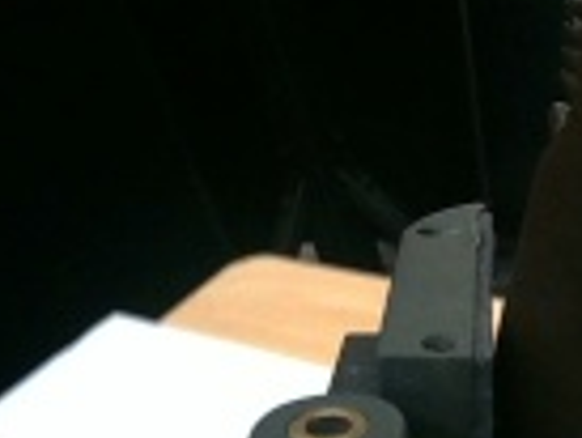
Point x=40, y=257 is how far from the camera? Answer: 124.4 cm
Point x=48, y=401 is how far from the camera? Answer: 52.7 cm
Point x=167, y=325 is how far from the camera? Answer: 59.1 cm
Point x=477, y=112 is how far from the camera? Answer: 135.4 cm
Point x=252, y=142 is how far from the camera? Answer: 151.2 cm
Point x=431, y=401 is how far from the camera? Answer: 7.8 cm
